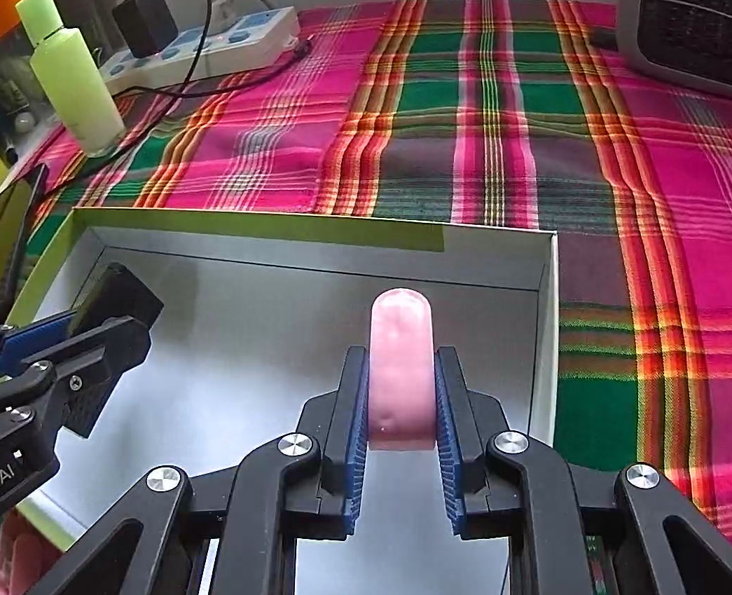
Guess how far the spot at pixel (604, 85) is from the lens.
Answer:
22 centimeters
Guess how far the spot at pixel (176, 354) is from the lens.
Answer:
18 centimeters
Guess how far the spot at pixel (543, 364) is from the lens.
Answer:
12 centimeters
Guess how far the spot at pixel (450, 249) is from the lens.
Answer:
15 centimeters
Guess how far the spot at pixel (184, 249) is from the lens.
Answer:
20 centimeters
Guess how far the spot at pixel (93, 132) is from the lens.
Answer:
28 centimeters
